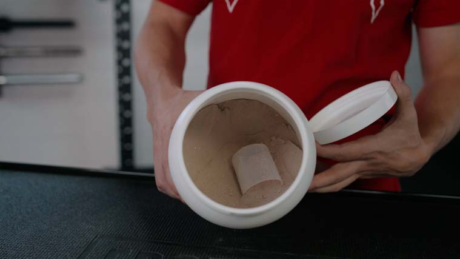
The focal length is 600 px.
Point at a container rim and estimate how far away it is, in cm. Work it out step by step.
Pixel: (259, 91)
Edge pixels: (170, 144), (313, 139)
Size in pixels = sqrt((313 - 170)**2 + (144 - 139)**2) = 143 px
Actual size ~ 14.2 cm
Depth = focal length * actual size / size in pixels = 600 * 14.2 / 143 = 59.6 cm
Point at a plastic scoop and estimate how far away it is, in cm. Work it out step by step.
Pixel: (254, 166)
Edge pixels: (232, 158), (280, 177)
Size in pixels = sqrt((280 - 232)**2 + (177 - 158)**2) = 52 px
Actual size ~ 5.7 cm
Depth = focal length * actual size / size in pixels = 600 * 5.7 / 52 = 65.8 cm
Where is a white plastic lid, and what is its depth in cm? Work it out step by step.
Pixel: (353, 111)
Edge pixels: (313, 134), (393, 89)
Size in pixels = sqrt((393 - 313)**2 + (134 - 89)**2) = 92 px
Actual size ~ 10.3 cm
Depth = focal length * actual size / size in pixels = 600 * 10.3 / 92 = 67.2 cm
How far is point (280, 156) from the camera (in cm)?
67.2
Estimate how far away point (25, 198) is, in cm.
78.1
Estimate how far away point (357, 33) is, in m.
0.894
